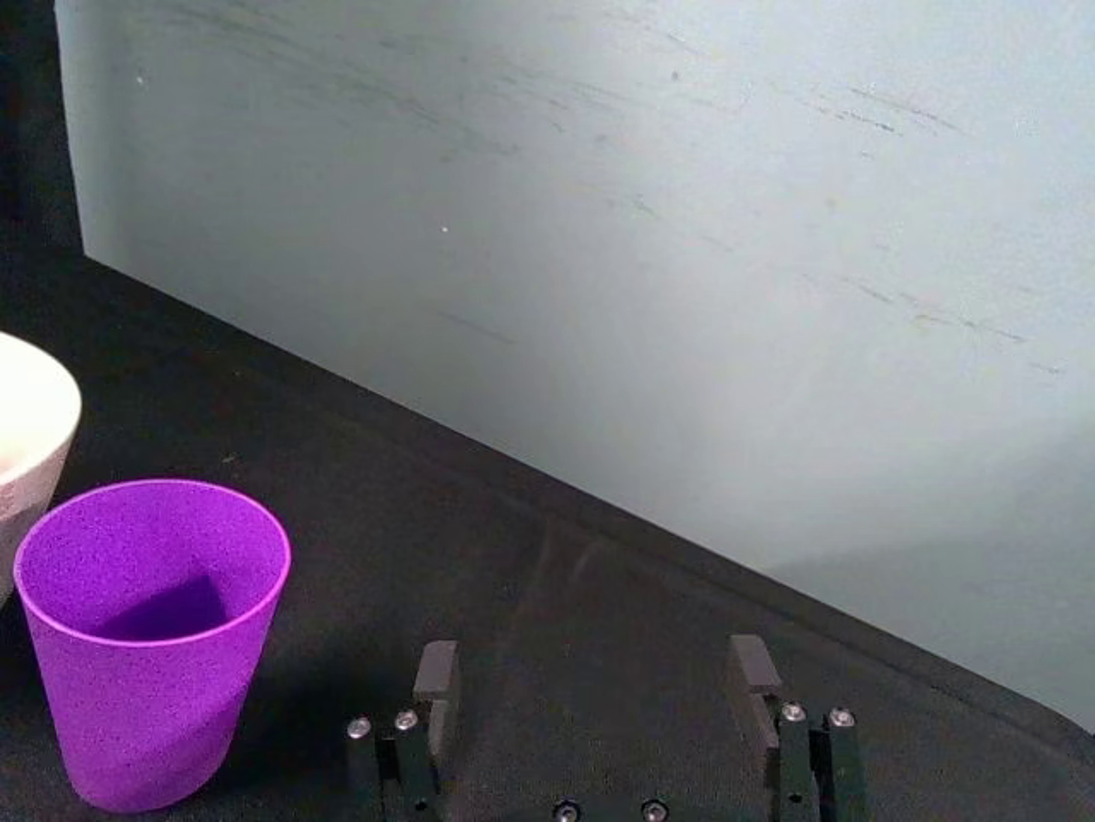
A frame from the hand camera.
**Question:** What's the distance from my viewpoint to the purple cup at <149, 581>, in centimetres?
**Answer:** About 21.3 centimetres

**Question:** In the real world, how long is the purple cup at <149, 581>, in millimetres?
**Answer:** About 97 millimetres

